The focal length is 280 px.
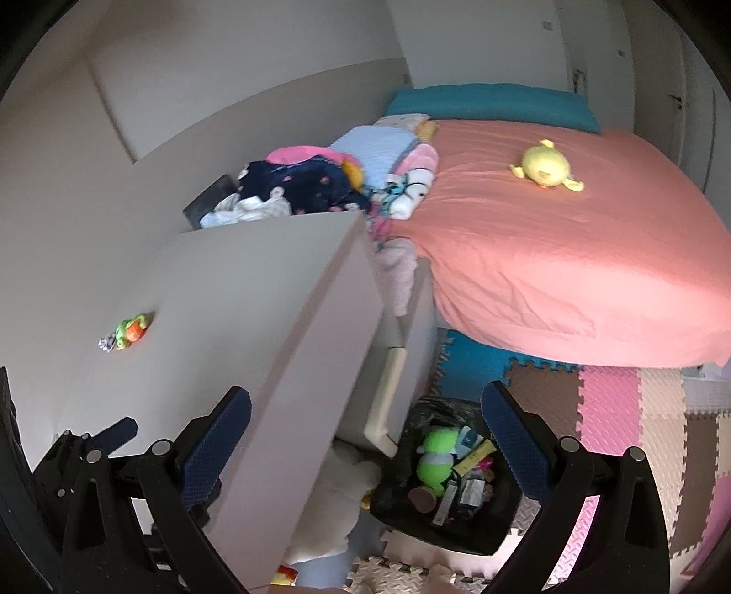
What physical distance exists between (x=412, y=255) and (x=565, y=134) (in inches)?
54.42

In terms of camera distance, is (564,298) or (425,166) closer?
(564,298)

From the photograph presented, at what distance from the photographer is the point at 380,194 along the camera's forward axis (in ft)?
2.468

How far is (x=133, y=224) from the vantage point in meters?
0.434

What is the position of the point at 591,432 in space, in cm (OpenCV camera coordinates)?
(74.4, 40.4, 62.8)

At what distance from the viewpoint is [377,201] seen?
2.443 ft

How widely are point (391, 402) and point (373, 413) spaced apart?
0.044 m

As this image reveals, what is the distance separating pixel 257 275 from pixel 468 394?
814 millimetres

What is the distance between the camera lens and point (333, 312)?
30.8 centimetres

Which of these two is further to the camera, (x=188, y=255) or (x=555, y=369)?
(x=555, y=369)

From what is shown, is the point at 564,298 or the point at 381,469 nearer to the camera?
the point at 564,298

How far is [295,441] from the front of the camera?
0.264 meters

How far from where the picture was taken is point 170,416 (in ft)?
0.711

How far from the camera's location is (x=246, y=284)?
0.314m

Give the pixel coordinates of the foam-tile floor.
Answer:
(606, 412)

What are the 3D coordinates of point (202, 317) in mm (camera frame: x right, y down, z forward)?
(-198, 10, 299)

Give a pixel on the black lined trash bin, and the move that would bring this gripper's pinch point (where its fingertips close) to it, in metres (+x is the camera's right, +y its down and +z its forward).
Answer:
[460,539], offset (0.226, 0.514, 0.343)

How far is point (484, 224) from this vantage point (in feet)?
2.249

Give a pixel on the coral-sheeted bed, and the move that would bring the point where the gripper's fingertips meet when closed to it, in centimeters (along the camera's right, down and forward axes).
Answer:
(570, 256), offset (51.8, -17.0, 43.4)

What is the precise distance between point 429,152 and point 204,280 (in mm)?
911
